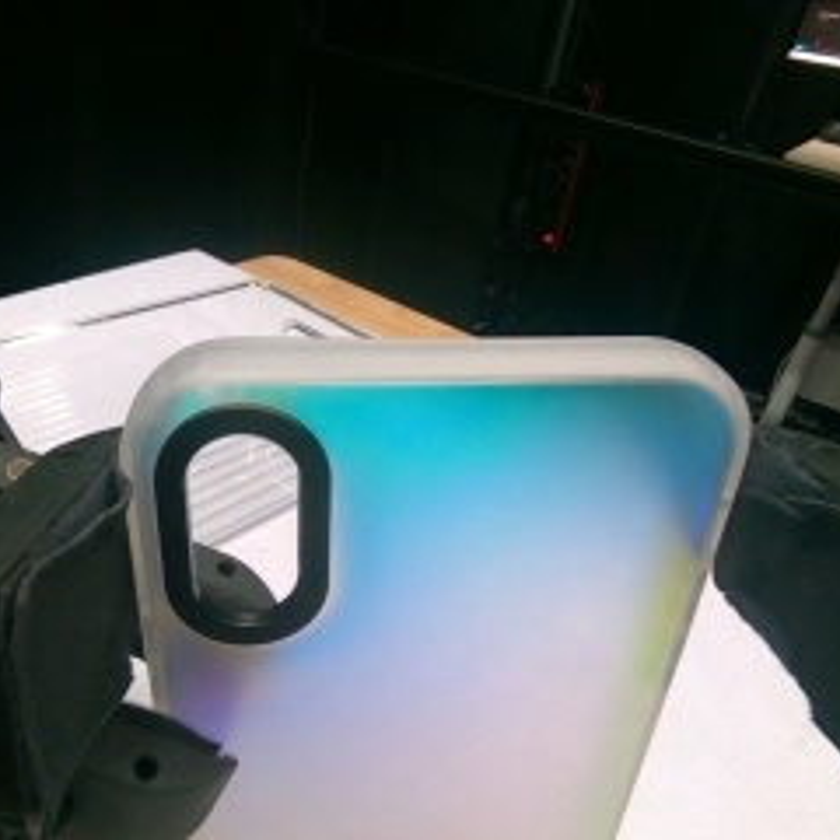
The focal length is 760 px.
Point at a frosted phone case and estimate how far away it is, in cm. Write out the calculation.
Location: (425, 701)
Edge pixels: (141, 589), (698, 589)
Apparent size = 698 - 141 = 557 px
True size ≈ 6.5 cm
Distance = focal length × true size / apparent size = 760 × 6.5 / 557 = 8.9 cm
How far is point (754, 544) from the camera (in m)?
0.09
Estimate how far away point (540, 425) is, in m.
0.08
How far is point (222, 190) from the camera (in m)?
1.29
